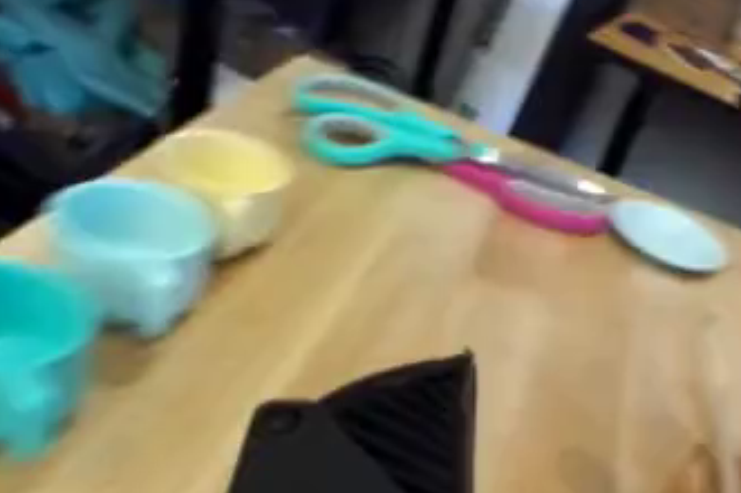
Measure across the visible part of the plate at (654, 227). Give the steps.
Real size ≈ 8.2 cm
Opposite edges: (611, 208), (725, 265)
Size in the image = √((725 - 611)² + (265 - 208)²) = 127 px
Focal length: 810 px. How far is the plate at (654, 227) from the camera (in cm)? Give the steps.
Distance = focal length · real size / size in the image = 810 · 8.2 / 127 = 52.3 cm
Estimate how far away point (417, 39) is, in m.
2.316
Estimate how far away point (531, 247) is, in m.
0.477
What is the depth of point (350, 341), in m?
0.353
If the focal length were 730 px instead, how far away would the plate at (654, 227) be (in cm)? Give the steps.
Distance = focal length · real size / size in the image = 730 · 8.2 / 127 = 47.1 cm
